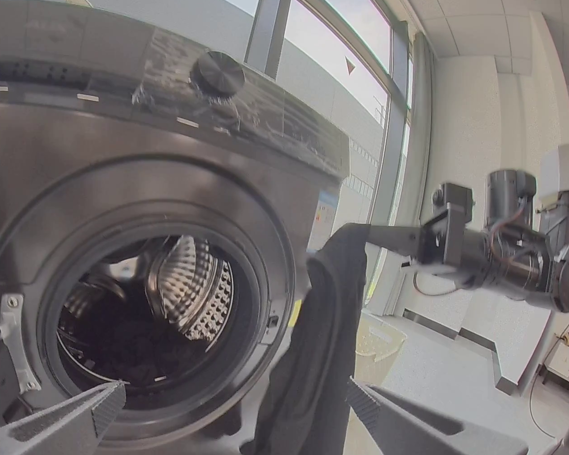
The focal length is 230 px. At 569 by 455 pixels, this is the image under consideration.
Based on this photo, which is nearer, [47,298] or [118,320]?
[47,298]

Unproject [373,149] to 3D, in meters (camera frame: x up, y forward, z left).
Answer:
(0.627, 1.872, -0.719)

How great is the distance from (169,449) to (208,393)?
0.484 feet

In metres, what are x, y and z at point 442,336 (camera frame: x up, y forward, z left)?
(-0.928, 1.889, -1.526)

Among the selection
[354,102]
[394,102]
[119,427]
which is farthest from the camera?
[394,102]

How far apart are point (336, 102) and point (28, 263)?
1.61 meters

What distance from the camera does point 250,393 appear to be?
390 millimetres

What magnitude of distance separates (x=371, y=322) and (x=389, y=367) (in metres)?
0.20

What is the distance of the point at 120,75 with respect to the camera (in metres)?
0.16

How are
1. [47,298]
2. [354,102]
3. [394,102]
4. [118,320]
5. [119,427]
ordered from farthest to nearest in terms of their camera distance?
[394,102] → [354,102] → [118,320] → [119,427] → [47,298]

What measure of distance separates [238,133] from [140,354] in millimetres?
396

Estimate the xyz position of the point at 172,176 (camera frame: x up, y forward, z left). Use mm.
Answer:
(57, 228, 115)

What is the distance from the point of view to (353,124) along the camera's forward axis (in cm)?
159.7

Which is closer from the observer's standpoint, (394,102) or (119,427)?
(119,427)

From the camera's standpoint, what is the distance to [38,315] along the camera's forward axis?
0.452 feet

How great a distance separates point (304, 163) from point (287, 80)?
0.94 metres

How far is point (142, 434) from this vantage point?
232 millimetres

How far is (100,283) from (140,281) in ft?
0.31

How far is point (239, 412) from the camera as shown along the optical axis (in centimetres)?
38.1

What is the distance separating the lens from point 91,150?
16.3cm

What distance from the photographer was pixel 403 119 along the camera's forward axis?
2.08m

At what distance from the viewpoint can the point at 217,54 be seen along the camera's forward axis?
0.763ft

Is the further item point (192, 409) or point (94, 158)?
point (192, 409)
